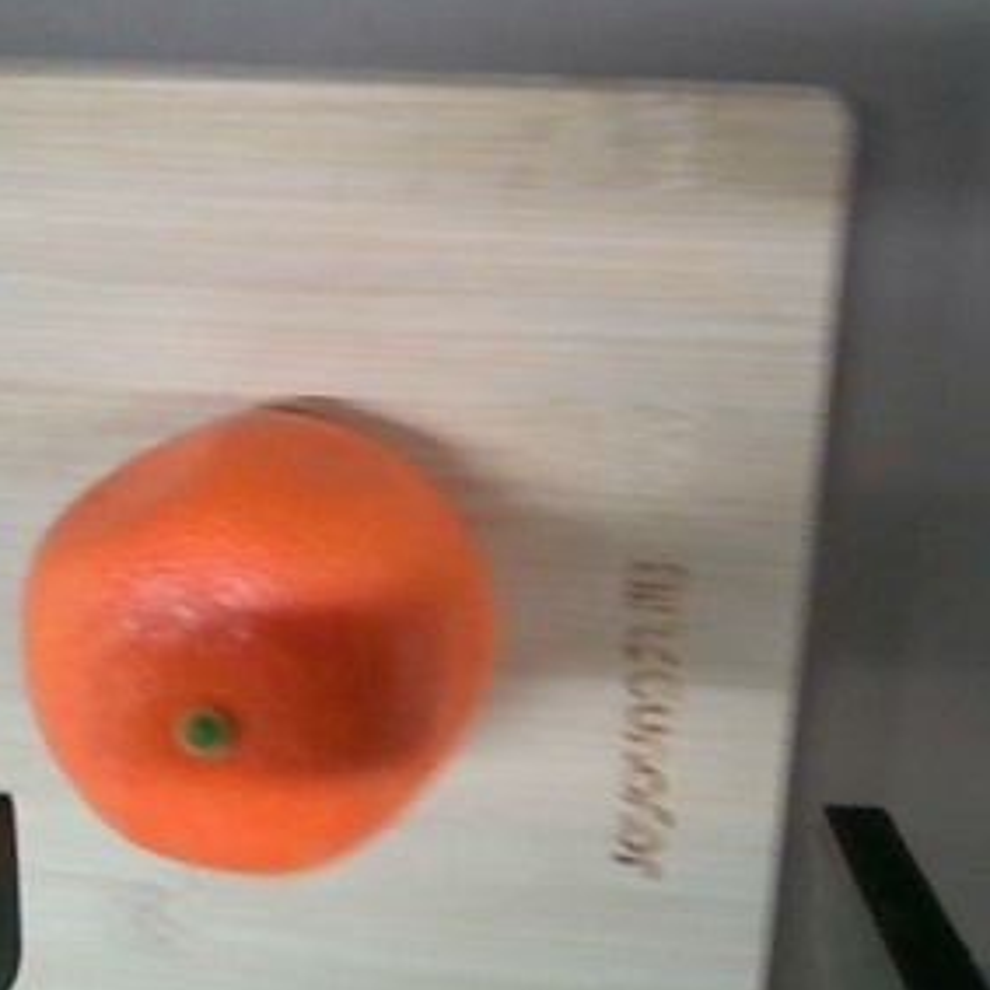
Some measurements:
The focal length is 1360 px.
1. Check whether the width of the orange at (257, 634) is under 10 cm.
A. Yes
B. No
A
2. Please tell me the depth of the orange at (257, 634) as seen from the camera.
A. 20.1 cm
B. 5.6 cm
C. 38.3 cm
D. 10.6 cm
A
